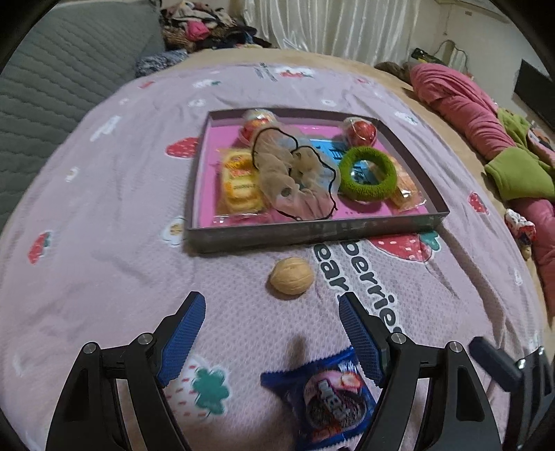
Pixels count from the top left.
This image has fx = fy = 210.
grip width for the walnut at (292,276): 3.3cm
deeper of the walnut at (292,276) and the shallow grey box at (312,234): the shallow grey box
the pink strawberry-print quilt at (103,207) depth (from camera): 20.1cm
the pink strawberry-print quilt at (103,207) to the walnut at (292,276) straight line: 23.7cm
